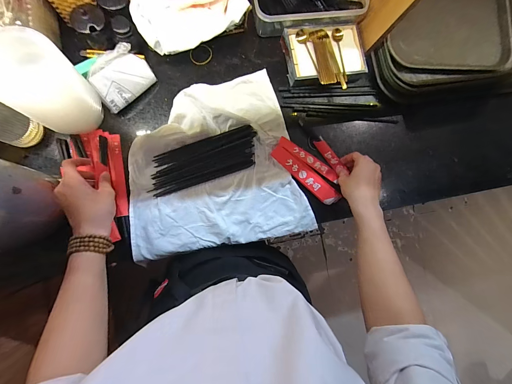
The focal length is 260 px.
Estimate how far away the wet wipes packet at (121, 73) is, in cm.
50.0
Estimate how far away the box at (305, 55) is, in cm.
58.6
